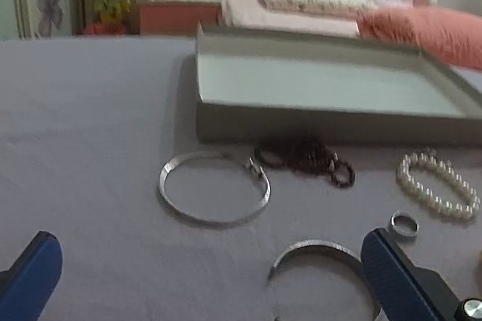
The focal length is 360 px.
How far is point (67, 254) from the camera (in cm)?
18.4
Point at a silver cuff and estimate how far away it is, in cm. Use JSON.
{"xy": [174, 163], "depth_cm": 25.8}
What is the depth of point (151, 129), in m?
0.29
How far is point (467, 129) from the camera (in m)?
0.28
